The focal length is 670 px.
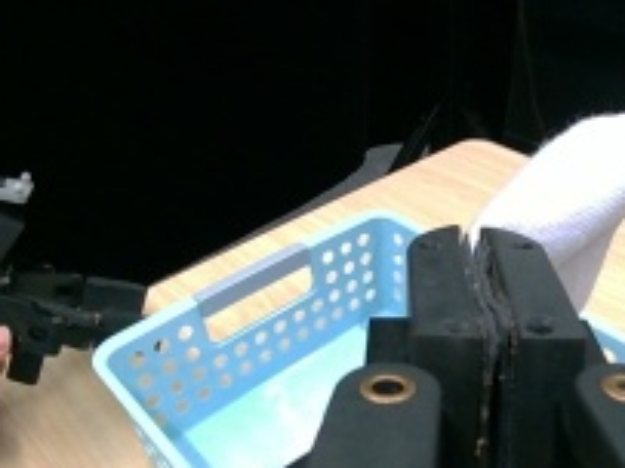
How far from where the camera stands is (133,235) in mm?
1400

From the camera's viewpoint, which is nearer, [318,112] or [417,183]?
[417,183]

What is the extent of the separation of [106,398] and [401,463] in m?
0.432

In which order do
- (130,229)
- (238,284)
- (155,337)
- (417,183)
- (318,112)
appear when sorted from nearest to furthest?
(155,337) → (238,284) → (417,183) → (130,229) → (318,112)

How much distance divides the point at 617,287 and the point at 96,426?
14.93 inches

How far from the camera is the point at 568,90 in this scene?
5.054 ft

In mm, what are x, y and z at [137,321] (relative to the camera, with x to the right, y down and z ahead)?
(-103, 53, 420)

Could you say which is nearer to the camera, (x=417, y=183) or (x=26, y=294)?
(x=26, y=294)

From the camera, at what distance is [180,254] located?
150.2 centimetres

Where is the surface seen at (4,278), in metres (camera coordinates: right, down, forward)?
(-0.175, 0.026, 0.415)

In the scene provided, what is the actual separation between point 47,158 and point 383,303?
0.902 m

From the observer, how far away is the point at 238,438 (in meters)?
0.411

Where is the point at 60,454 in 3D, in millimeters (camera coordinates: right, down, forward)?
(-148, 132, 423)

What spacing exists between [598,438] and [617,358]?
30.3cm

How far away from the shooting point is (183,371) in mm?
405

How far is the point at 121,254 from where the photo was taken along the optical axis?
139.9 centimetres

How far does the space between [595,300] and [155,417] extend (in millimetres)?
317

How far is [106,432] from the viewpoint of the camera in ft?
1.422

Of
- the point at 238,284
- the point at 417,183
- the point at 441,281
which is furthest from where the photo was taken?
the point at 417,183

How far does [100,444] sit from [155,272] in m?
1.067

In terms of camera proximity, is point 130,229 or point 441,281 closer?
point 441,281

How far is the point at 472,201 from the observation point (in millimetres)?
619

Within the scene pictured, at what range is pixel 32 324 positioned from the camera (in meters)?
0.389
